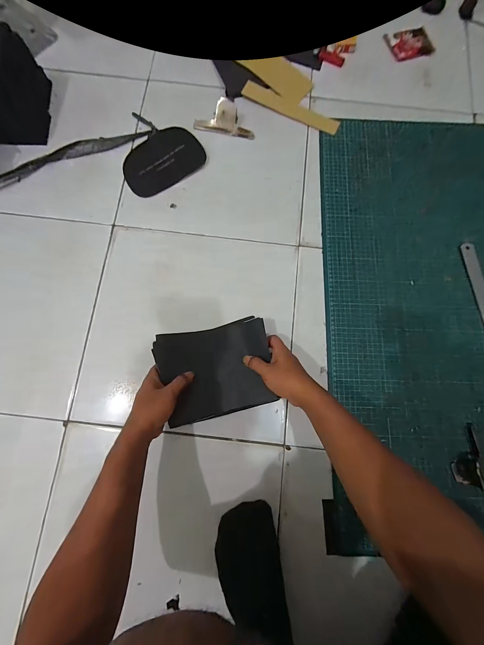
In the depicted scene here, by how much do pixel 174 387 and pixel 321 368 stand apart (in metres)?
0.276

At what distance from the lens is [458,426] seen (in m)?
0.475

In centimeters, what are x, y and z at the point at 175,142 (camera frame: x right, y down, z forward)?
(-15.1, -41.4, 59.0)

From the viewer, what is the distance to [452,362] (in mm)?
504

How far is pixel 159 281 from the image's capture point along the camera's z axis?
51.8 centimetres

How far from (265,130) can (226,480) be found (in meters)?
0.754

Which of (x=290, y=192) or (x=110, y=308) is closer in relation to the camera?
(x=110, y=308)

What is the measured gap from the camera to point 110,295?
0.518m

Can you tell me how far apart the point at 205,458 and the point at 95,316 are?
346mm

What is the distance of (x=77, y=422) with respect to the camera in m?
0.483

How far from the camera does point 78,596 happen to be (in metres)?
0.266

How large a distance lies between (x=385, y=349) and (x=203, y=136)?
2.004ft

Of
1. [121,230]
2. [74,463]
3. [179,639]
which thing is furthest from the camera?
[121,230]

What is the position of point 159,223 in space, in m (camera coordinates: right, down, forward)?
(-0.178, -0.215, 0.555)

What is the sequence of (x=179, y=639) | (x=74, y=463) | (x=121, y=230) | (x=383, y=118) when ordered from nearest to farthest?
(x=179, y=639) < (x=74, y=463) < (x=121, y=230) < (x=383, y=118)

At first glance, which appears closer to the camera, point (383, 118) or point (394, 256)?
point (394, 256)

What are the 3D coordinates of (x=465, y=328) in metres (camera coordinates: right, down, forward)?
(0.444, 0.011, 0.510)

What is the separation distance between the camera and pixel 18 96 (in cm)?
56.5

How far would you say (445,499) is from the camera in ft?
0.826

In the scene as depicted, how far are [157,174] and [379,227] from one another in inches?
19.76

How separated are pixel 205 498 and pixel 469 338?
0.587 metres

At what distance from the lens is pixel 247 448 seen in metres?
0.473

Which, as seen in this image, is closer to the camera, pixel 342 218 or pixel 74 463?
pixel 74 463
